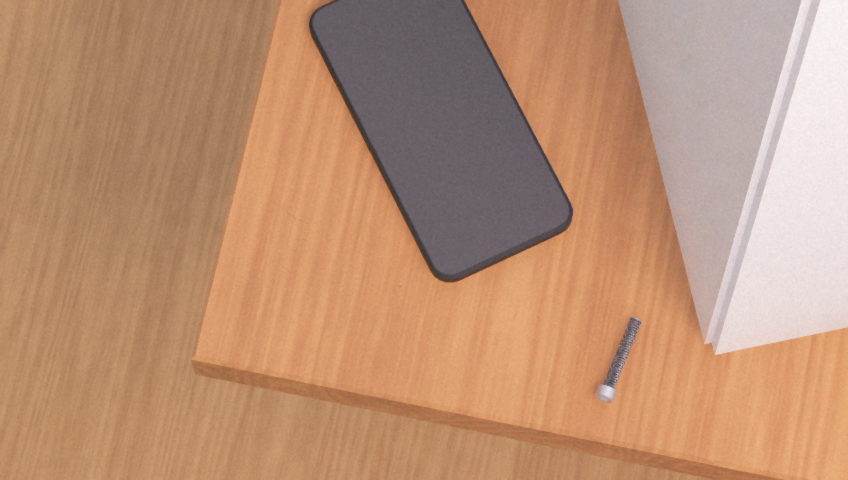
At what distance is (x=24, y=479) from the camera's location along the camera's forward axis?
2.107m

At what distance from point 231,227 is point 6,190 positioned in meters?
0.769

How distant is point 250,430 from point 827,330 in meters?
0.773

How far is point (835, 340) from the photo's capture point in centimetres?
141.4

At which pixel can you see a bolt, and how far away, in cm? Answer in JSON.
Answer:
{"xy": [618, 362], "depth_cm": 140.4}

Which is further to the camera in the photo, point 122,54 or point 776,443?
point 122,54

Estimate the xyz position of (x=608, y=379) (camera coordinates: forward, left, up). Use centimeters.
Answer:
(140.2, -8.5, -6.4)

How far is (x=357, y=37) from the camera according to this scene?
1454 mm

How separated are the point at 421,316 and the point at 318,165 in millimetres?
89

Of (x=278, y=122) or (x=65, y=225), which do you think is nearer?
(x=278, y=122)

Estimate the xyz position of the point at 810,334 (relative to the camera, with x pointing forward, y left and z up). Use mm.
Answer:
(1414, -179, -44)

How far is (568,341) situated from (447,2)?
176mm

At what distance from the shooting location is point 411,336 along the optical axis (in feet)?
4.646

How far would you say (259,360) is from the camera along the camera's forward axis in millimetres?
1413

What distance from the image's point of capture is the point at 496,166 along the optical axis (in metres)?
1.433

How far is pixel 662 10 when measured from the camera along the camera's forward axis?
4.373 feet

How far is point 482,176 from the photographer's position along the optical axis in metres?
1.431
